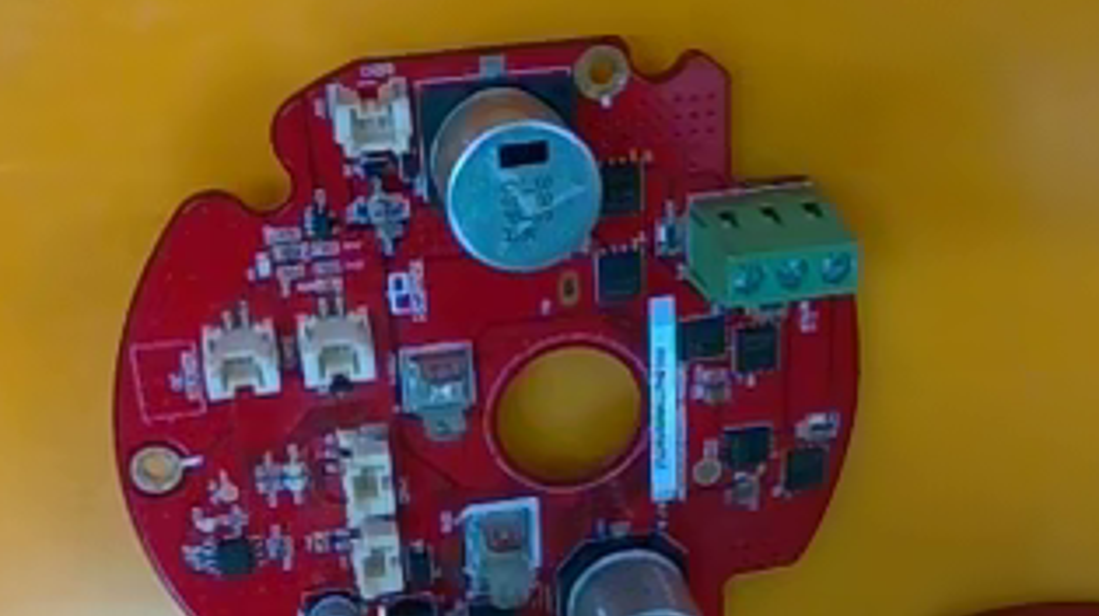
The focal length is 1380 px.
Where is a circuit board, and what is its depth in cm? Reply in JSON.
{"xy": [320, 421], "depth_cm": 16.3}
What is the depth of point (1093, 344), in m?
0.173
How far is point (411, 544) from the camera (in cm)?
17.1
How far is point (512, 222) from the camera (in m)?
0.140
